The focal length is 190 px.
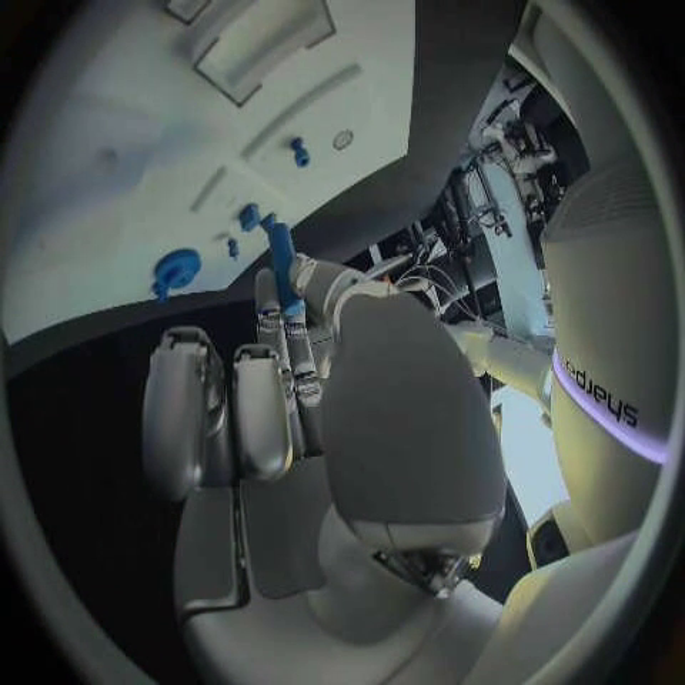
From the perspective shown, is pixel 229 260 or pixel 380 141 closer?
pixel 380 141

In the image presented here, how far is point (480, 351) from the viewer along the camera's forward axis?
0.44 metres

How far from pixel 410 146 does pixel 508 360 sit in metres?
0.45

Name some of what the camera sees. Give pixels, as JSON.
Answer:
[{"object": "blue peg", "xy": [284, 264]}]

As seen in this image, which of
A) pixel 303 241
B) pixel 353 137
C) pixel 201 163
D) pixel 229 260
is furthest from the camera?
pixel 303 241

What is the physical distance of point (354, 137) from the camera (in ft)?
0.53

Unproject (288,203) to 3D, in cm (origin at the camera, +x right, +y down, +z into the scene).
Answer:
(-6.4, -14.6, 22.5)

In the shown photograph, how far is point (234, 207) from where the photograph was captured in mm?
174

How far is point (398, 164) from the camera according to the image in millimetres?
251

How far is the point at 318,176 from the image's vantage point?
0.20 meters

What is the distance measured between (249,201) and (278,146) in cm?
6.6

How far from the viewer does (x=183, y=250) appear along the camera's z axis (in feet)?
0.59

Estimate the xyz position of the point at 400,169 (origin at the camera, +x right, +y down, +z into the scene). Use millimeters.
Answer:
(104, -232, 265)

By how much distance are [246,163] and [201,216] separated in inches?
2.74

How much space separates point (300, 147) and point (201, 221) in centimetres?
12.3

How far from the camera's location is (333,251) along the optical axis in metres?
0.55

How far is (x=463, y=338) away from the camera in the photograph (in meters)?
0.46

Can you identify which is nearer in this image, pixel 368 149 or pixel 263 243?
pixel 368 149
